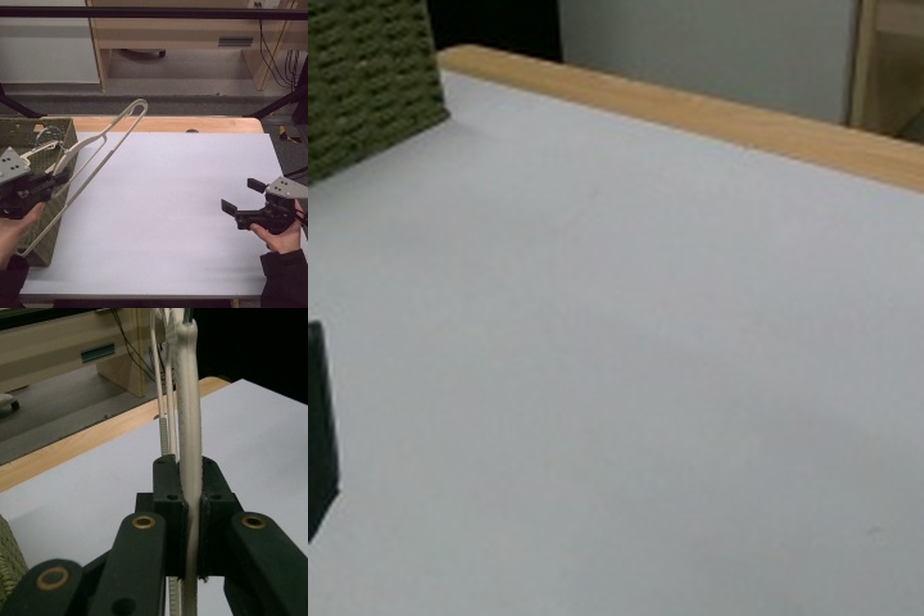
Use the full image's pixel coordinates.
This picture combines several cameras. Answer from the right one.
**How far back from the lens is point (817, 427), in m? Roughly is fine. Number only.**
0.29

**Would you say point (680, 375) is behind point (442, 256), depth-wise, from the camera's view? (Y/N)**
N.

**Could you work out the distance between point (442, 256) and point (741, 440), in m? Roughly is fine. Number only.**
0.20

